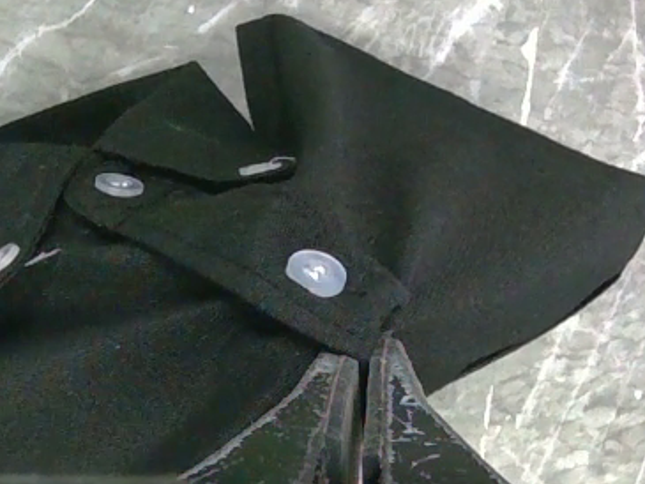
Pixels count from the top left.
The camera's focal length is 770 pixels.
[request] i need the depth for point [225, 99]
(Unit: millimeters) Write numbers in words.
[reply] three hundred forty-four millimetres
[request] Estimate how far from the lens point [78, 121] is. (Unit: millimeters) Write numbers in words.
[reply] three hundred twenty-six millimetres
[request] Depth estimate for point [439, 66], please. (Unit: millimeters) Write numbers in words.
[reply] four hundred twenty millimetres
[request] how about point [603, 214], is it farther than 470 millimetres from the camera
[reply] no
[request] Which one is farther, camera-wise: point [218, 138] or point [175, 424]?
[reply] point [218, 138]
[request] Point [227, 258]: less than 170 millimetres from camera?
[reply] no
